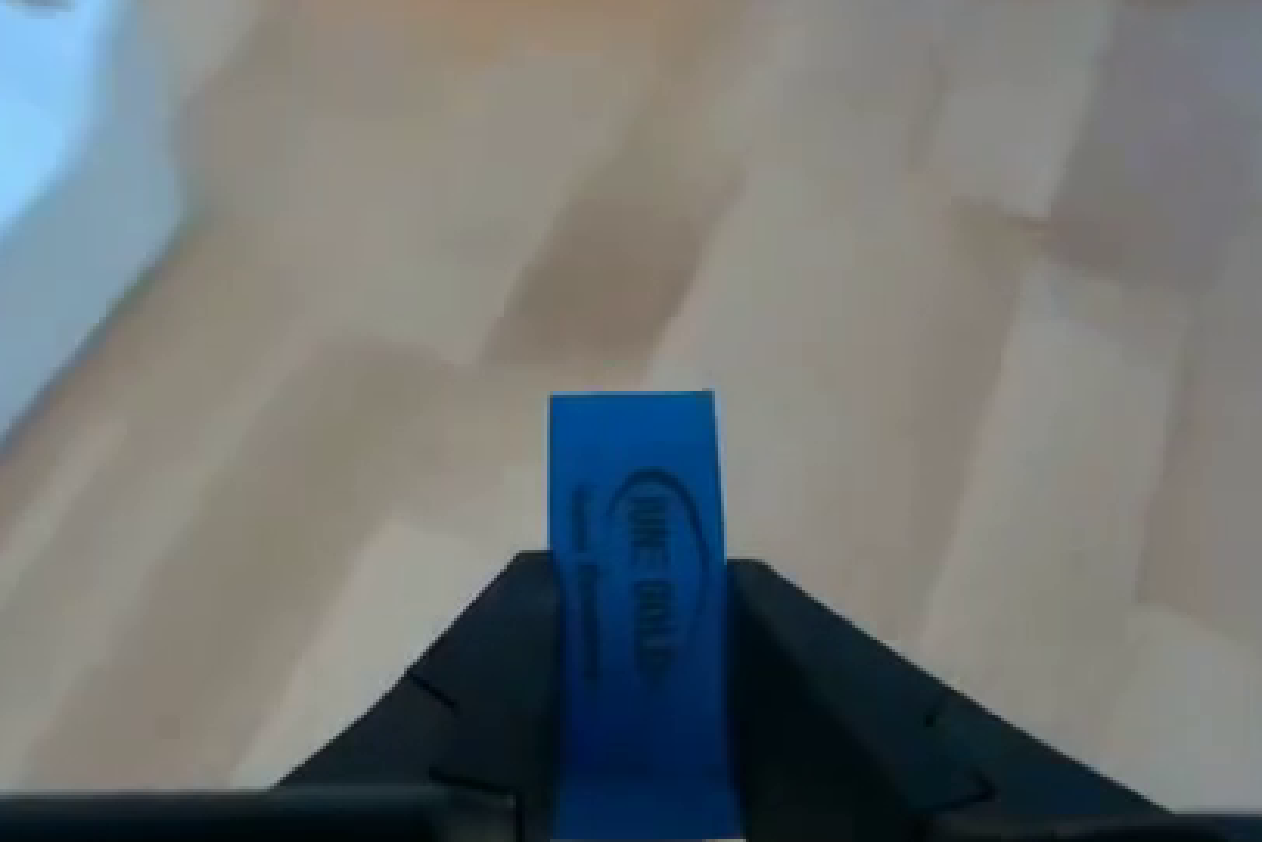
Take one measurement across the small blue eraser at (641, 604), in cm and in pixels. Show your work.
Physical size ≈ 5.0 cm
Edge pixels: (637, 396), (646, 841)
Size in pixels = √((646 − 637)² + (841 − 396)²) = 445 px
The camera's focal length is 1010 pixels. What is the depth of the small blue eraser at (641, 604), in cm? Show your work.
Distance from the camera = focal length × physical size ÷ size in pixels = 1010 × 5.0 ÷ 445 = 11.3 cm
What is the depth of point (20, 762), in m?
0.246
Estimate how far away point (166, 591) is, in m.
0.266
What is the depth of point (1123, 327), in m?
0.295
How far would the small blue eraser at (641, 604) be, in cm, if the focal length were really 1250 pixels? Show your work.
Distance from the camera = focal length × physical size ÷ size in pixels = 1250 × 5.0 ÷ 445 = 14.0 cm
